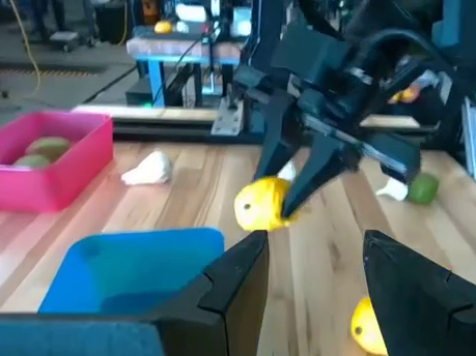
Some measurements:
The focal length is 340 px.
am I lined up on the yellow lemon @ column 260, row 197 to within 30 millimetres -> no
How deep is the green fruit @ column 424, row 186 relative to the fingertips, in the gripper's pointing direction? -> 342 millimetres
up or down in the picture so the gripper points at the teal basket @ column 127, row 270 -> down
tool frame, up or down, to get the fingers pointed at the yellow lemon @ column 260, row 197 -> down
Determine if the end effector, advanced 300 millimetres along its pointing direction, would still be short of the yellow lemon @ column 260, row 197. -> no
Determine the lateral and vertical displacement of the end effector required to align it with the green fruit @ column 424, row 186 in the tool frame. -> right: 176 millimetres, then down: 100 millimetres
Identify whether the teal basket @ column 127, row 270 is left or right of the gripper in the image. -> left
